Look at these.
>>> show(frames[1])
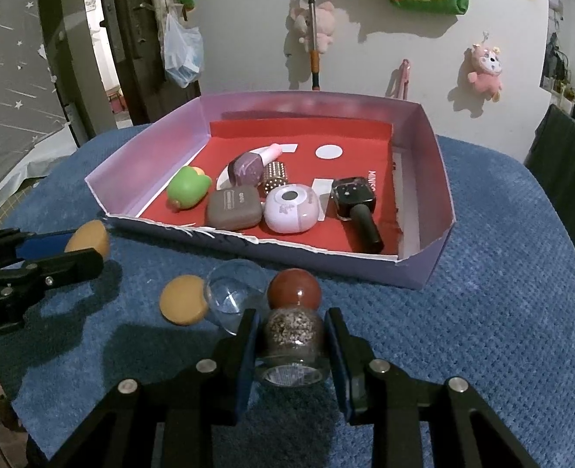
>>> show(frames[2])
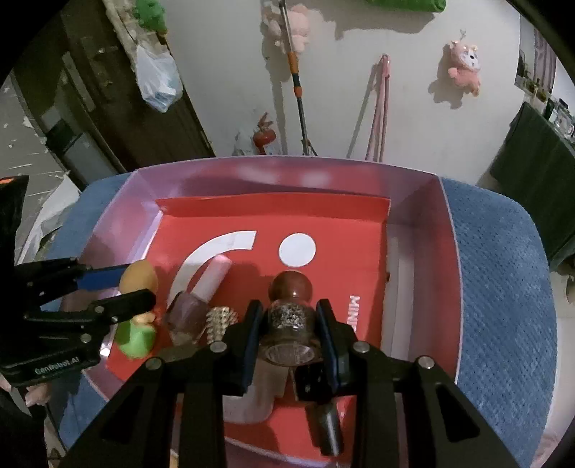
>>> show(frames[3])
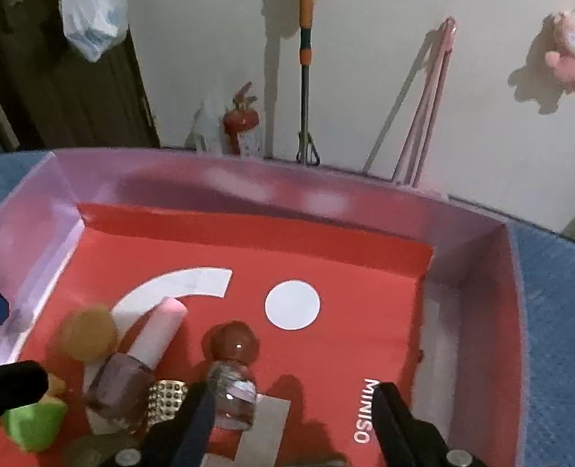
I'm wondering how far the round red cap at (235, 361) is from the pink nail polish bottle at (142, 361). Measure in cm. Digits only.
4.9
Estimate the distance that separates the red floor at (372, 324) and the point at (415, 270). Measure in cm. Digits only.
4.4
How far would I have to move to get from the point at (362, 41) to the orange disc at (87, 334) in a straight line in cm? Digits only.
105.2
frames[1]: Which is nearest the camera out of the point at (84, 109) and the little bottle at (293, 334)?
little bottle at (293, 334)
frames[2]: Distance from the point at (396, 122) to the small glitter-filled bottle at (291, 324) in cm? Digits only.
114.4
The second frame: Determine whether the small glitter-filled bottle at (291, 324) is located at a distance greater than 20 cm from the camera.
no
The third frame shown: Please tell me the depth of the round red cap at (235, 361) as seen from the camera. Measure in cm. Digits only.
16.3
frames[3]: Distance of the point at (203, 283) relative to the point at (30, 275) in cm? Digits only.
14.7
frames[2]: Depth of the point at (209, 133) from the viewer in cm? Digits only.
123.0
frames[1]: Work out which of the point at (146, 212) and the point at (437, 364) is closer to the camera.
point at (437, 364)
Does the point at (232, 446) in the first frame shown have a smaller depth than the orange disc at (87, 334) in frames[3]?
yes
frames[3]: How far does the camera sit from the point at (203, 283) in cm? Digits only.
21.8
